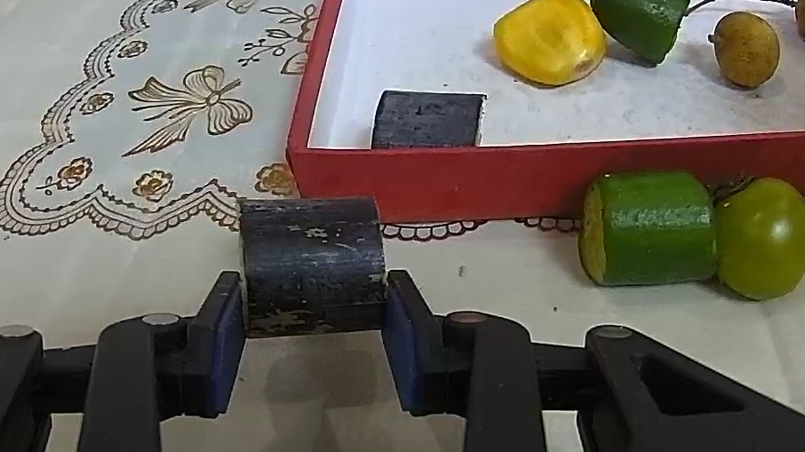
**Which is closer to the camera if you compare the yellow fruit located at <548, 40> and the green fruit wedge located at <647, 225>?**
That would be the green fruit wedge.

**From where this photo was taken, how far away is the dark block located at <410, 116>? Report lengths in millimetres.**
It's about 209 millimeters away.

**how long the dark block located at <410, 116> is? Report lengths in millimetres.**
I'd put the dark block located at <410, 116> at 33 millimeters.

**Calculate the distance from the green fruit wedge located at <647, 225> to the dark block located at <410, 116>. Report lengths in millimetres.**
Around 81 millimeters.

